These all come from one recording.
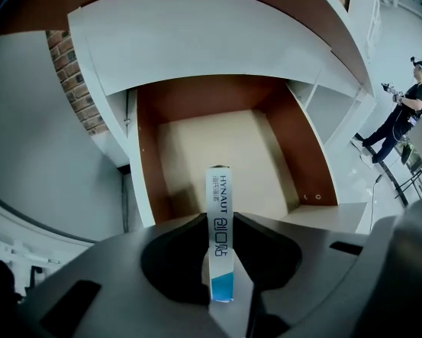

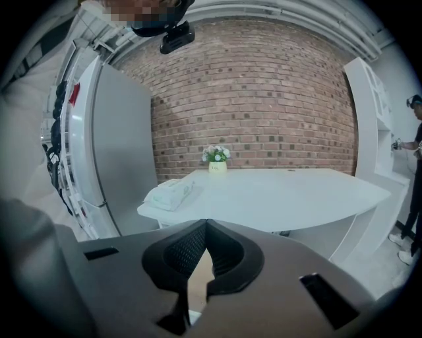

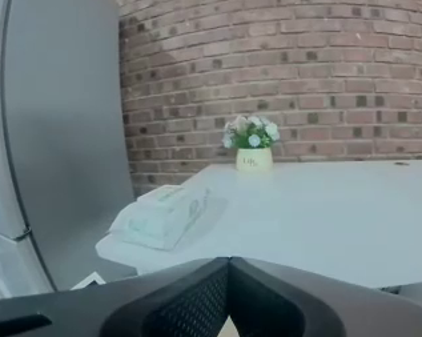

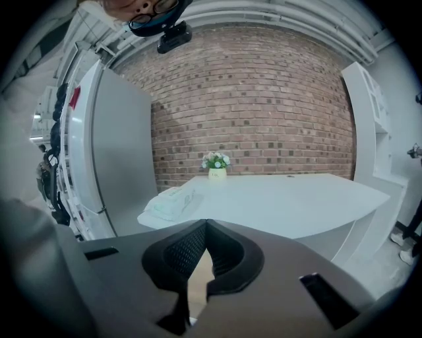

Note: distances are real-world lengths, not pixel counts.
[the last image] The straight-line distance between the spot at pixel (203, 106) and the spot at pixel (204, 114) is 61 mm.
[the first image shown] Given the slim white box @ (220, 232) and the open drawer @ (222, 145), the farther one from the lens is the open drawer.
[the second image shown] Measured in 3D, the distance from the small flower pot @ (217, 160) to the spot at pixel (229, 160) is 183 mm.
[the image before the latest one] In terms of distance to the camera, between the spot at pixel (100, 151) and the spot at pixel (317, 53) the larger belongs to the spot at pixel (100, 151).
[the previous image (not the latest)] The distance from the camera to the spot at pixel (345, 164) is 624 mm.
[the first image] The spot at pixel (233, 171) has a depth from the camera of 223 mm.
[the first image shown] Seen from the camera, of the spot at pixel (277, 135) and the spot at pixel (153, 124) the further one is the spot at pixel (277, 135).
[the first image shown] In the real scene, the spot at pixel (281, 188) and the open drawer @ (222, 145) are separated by 161 mm, point to point.
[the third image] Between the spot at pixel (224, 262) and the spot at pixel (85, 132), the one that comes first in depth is the spot at pixel (224, 262).
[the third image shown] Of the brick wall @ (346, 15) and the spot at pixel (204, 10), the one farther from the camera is the spot at pixel (204, 10).
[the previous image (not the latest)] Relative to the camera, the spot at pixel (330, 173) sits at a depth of 547 mm.
